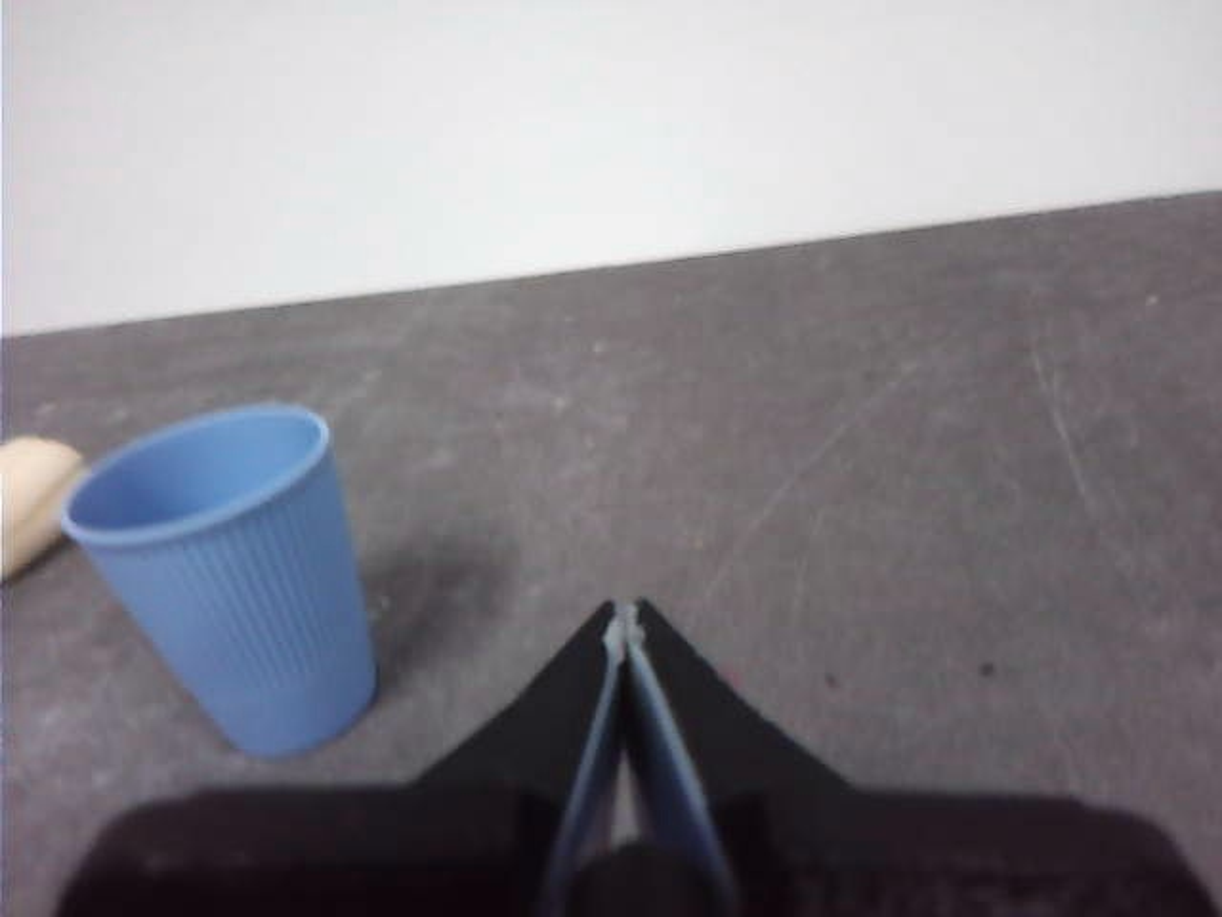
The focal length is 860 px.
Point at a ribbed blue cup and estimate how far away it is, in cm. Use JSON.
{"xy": [210, 524], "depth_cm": 25.5}
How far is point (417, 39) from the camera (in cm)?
67.0
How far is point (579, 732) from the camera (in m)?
0.09
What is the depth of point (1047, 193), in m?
0.69
